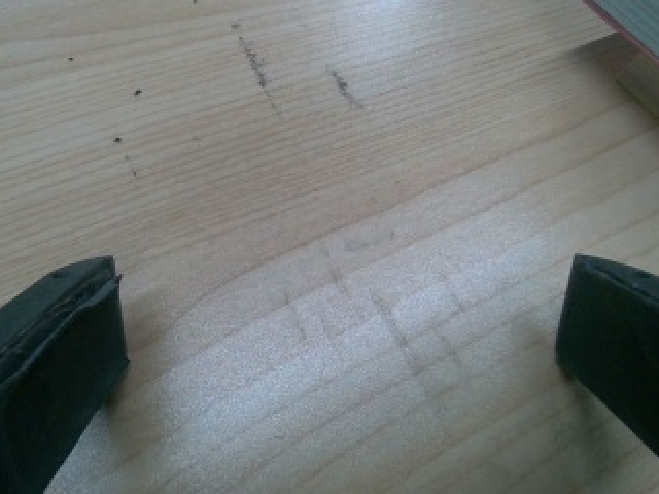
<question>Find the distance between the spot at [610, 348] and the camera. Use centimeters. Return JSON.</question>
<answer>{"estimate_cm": 7.8}</answer>
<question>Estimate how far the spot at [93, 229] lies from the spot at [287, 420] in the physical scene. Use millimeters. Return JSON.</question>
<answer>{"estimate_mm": 66}</answer>
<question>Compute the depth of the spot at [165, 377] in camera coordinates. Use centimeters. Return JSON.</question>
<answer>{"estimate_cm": 9.3}</answer>
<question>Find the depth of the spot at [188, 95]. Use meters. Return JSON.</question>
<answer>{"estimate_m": 0.127}</answer>
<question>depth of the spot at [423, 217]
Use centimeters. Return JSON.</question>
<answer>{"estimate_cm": 11.4}</answer>
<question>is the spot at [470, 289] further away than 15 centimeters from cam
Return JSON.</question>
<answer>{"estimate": false}</answer>
